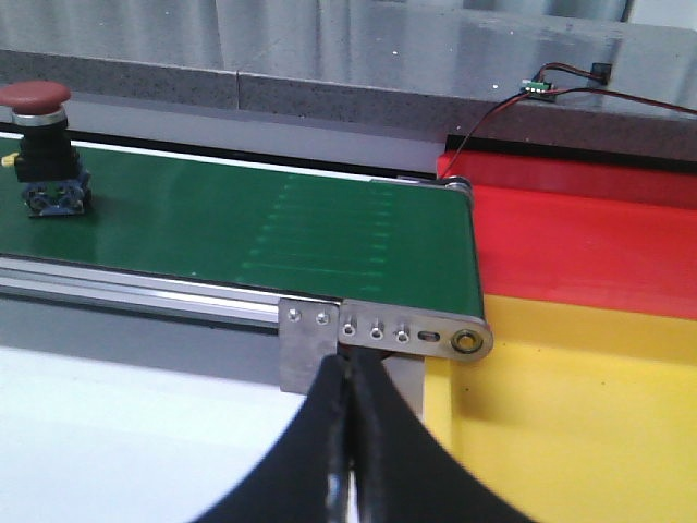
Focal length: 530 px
Camera-to-surface at 622,433 range in cm? Format: JSON
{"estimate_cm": 31}

How long would a straight line from the surface at 425,389 to the surface at 504,255 be in cm? Format: JSON
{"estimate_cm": 20}

How far from the surface at 94,498 is the surface at 646,498 in cm? Format: JSON
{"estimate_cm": 27}

Does the surface at 425,389 lie farther from the camera than the surface at 681,126? Format: JSON
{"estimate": false}

Determine whether the surface at 646,498 is positioned at a distance of less than 19 cm from the camera. Format: JSON
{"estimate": false}

Could you figure out which of the surface at 504,255 and the surface at 191,144 is farther away? Format: JSON
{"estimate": "surface at 191,144"}

From the camera, how far is the surface at 94,498 in cm? Format: JSON
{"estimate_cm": 26}

